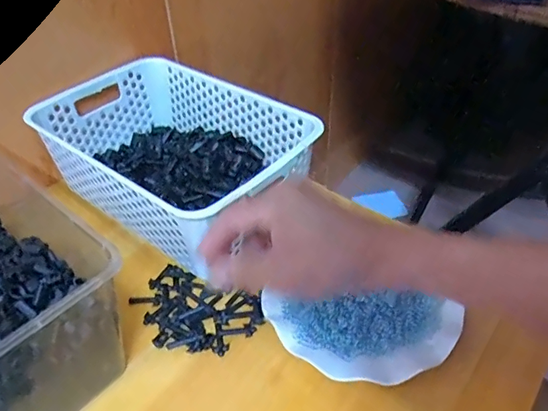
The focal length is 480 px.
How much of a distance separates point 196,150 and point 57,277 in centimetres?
24.7

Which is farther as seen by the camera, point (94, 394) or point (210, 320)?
point (210, 320)

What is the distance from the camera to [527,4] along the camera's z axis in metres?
0.468

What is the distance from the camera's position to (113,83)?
633 millimetres

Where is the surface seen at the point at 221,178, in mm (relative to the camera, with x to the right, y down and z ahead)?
(-63, -32, 575)

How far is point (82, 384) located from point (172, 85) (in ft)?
1.339

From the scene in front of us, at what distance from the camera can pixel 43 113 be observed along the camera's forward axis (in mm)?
570

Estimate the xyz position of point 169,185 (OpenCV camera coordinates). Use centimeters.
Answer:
(-13.0, -2.4, 59.3)

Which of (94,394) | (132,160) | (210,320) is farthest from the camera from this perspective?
(132,160)

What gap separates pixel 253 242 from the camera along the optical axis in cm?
31.8

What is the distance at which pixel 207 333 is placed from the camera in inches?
17.96

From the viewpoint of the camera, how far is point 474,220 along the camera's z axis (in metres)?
1.002

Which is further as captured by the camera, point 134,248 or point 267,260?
point 134,248

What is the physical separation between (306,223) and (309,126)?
9.78 inches

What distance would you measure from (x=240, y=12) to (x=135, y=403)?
1.832ft

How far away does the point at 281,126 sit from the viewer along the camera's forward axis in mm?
568

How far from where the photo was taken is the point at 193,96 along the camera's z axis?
0.651 m

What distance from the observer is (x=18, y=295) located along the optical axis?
396 millimetres

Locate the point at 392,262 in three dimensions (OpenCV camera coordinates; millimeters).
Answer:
(75, 36, 303)

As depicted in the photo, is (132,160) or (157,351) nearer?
(157,351)

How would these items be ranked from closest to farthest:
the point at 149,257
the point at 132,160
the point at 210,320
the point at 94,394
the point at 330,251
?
the point at 330,251, the point at 94,394, the point at 210,320, the point at 149,257, the point at 132,160

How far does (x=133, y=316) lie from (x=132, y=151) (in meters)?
0.254

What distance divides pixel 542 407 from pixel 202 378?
31.8 centimetres
